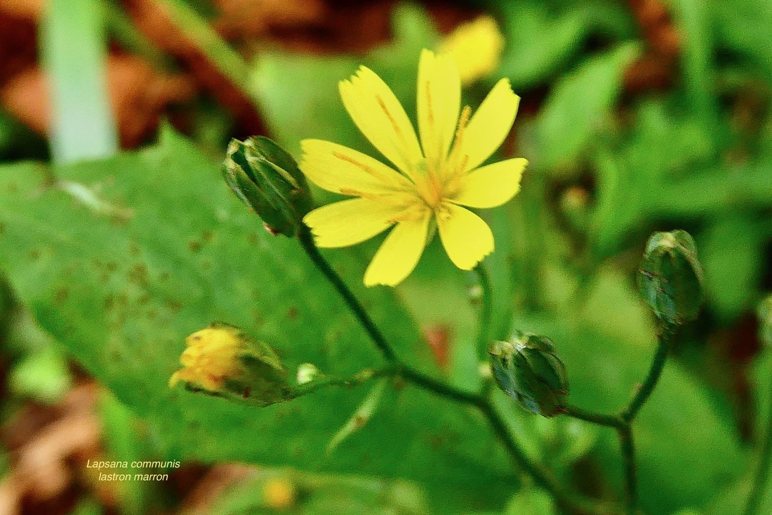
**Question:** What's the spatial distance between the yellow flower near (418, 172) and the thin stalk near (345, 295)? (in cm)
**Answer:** Roughly 1 centimetre in a straight line.

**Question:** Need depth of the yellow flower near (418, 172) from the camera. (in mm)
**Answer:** Roughly 74 millimetres.

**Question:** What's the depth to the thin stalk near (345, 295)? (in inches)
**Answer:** Estimated at 3 inches.

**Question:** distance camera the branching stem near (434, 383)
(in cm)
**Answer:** Somewhere near 8 centimetres.

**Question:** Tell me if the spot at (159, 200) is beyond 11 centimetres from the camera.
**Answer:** No

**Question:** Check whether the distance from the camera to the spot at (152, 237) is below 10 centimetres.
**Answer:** Yes

